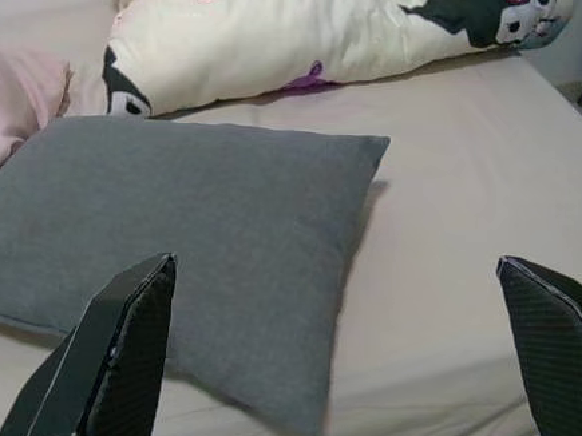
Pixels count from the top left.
**what is distance of point x=444, y=252 to the camera
A. 0.547 meters
B. 0.336 meters
C. 0.127 meters
D. 0.207 meters**
A

**What's the distance from my viewpoint to the grey pillow at x=162, y=236?
A. 0.442 meters
B. 0.216 meters**
A

**Which is at a greater distance from the camera, point x=281, y=75 or point x=220, y=268?
A. point x=220, y=268
B. point x=281, y=75**
B

